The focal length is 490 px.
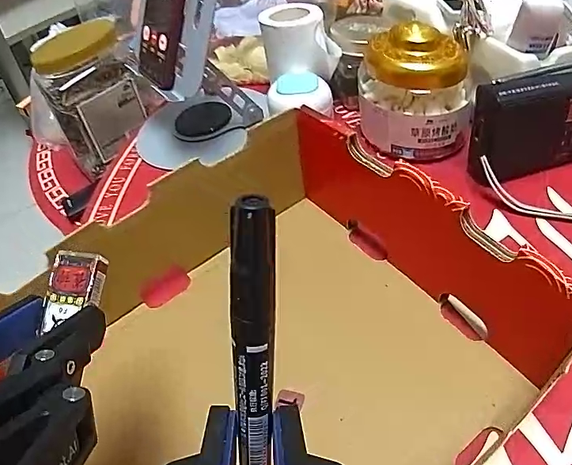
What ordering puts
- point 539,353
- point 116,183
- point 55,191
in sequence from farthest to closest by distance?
point 55,191
point 116,183
point 539,353

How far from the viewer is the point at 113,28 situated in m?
0.511

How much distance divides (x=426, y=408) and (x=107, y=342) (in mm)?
225

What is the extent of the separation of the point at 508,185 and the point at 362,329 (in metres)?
0.196

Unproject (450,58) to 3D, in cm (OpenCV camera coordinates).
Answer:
(13.6, -14.7, 37.2)

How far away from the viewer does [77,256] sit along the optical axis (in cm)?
20.0

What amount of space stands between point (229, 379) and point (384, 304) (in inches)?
4.54

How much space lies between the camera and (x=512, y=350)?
0.273 m

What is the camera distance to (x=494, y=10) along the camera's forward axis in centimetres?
38.8

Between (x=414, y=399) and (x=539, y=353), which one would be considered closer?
(x=539, y=353)

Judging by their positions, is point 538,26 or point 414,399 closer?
point 414,399

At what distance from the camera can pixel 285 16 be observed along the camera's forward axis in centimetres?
47.0

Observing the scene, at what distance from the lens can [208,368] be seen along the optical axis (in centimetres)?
30.7

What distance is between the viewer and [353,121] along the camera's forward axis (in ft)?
1.506

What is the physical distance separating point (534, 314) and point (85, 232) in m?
0.272

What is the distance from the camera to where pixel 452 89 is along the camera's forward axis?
38.1 centimetres

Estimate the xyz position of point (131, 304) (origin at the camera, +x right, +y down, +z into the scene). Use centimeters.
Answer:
(-11.4, 5.2, 34.5)

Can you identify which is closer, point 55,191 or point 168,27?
point 168,27

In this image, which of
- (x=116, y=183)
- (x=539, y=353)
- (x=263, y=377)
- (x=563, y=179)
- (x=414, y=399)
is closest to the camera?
(x=263, y=377)

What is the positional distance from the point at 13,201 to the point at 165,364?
3.815ft

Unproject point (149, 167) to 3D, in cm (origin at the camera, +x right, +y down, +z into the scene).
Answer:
(-13.5, -6.7, 47.3)

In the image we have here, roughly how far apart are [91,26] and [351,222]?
406 mm

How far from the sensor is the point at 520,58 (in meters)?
0.359
